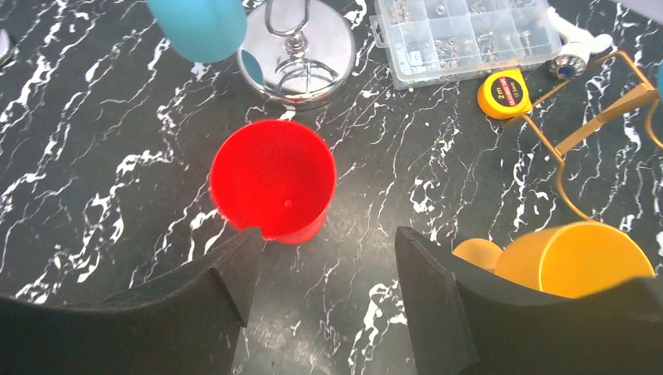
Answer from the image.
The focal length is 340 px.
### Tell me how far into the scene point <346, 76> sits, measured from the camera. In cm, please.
40.6

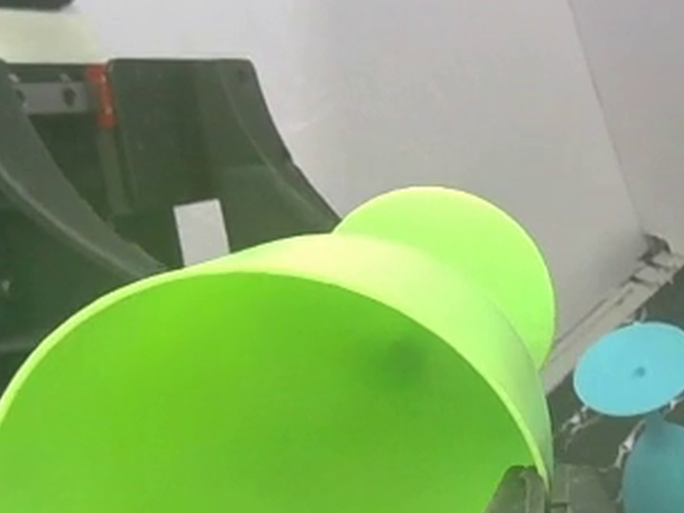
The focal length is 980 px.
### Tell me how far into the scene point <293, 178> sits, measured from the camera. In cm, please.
36.2

